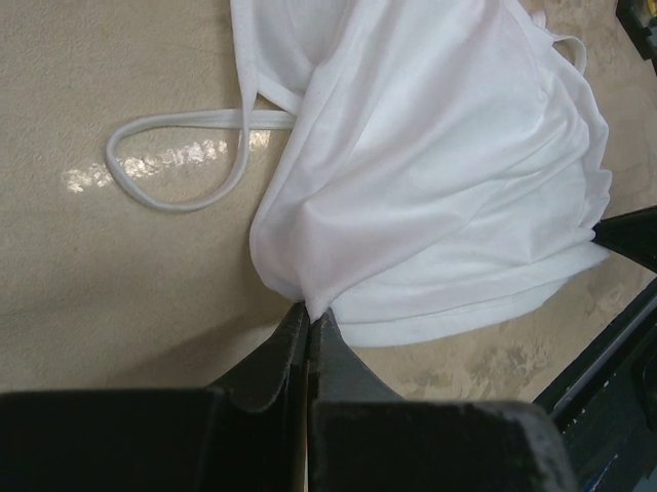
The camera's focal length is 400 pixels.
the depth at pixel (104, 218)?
139 millimetres
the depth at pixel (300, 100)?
171 millimetres
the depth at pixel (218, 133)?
160 millimetres
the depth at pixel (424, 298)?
208 millimetres
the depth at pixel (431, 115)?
181 millimetres
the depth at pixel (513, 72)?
199 millimetres
